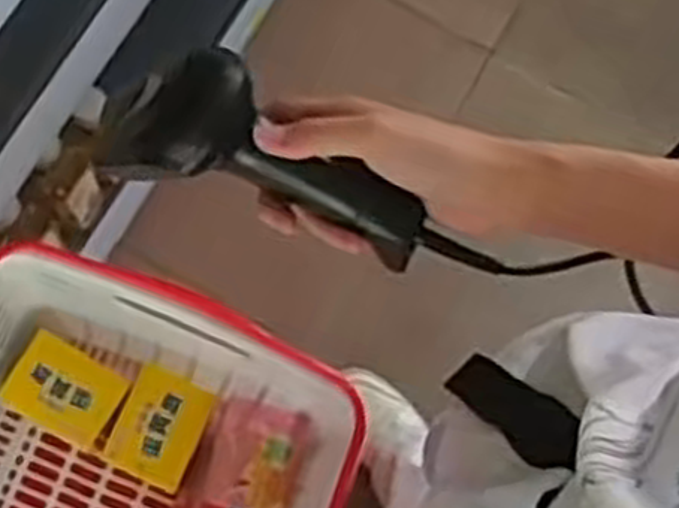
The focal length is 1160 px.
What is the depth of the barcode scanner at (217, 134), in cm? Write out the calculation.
Opposite edges: (107, 108), (427, 215)
Real span: about 16.6 cm
Span in pixels = sqrt((427 - 107)^2 + (215 - 108)^2) = 337 px
Depth = focal length * real span / span in pixels = 1160 * 16.6 / 337 = 57.1 cm
